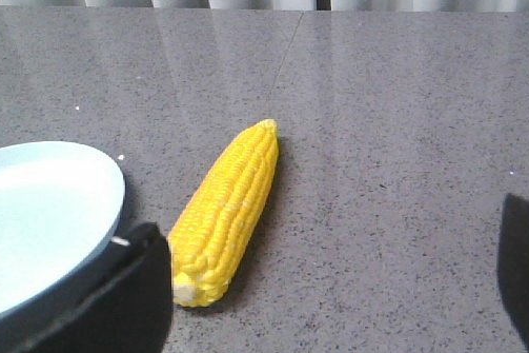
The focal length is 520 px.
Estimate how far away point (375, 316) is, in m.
0.321
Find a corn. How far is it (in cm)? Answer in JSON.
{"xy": [208, 239], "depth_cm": 31.6}
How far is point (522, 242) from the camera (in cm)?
10.5
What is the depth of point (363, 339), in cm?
30.8
